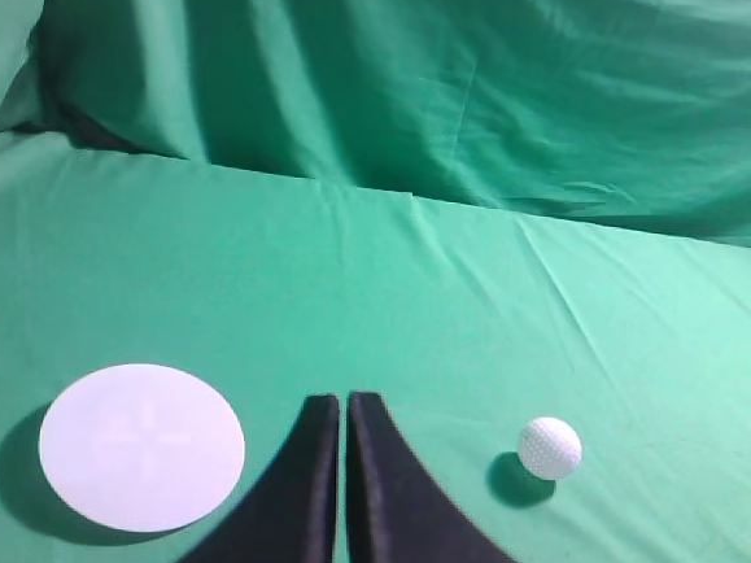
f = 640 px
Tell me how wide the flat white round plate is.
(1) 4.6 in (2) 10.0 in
(1)

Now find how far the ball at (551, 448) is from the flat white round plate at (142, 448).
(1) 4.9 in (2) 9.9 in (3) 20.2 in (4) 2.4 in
(2)

